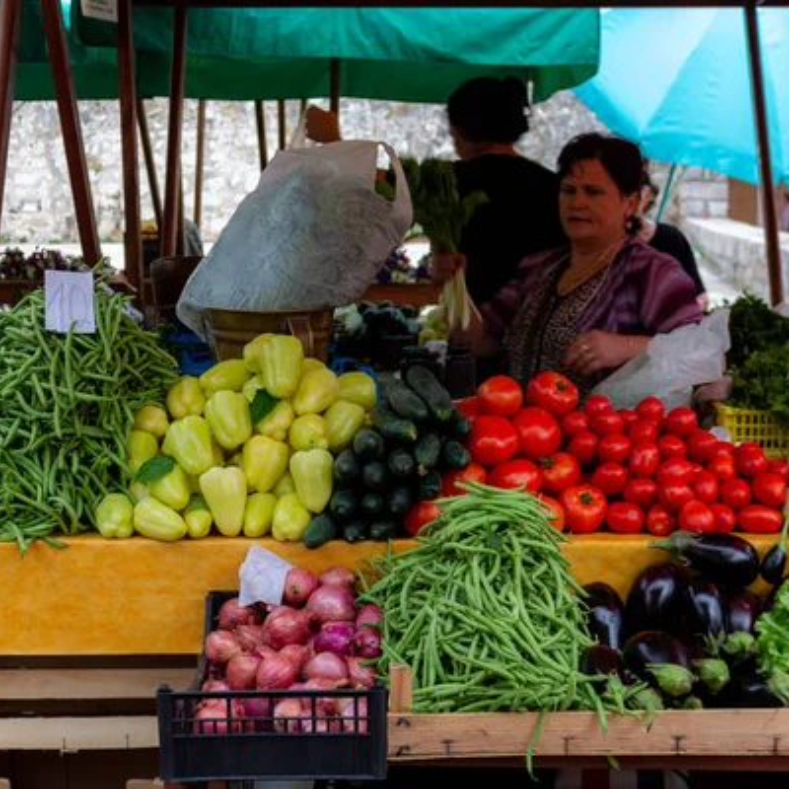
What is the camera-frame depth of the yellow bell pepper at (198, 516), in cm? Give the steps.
Edge pixels: (193, 494), (203, 538)
True size across the line of sight: about 11.4 cm
Size in pixels = sqrt((203 - 193)^2 + (538 - 494)^2) = 45 px
Focal length: about 1320 px
Distance from the camera = focal length * true size / size in pixels = 1320 * 11.4 / 45 = 334.4 cm
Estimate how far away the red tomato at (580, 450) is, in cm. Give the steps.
Edge pixels: (582, 430), (582, 465)
True size across the line of sight: about 9.3 cm
Size in pixels = 465 - 430 = 35 px
Distance from the camera = focal length * true size / size in pixels = 1320 * 9.3 / 35 = 350.7 cm
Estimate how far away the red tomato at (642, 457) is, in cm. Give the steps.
Edge pixels: (644, 442), (644, 476)
True size across the line of sight: about 8.9 cm
Size in pixels = 476 - 442 = 34 px
Distance from the camera = focal length * true size / size in pixels = 1320 * 8.9 / 34 = 345.5 cm
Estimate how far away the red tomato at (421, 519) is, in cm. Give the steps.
Edge pixels: (405, 530), (436, 502)
True size across the line of sight: about 10.5 cm
Size in pixels = sqrt((436 - 405)^2 + (530 - 502)^2) = 42 px
Distance from the camera = focal length * true size / size in pixels = 1320 * 10.5 / 42 = 330.0 cm
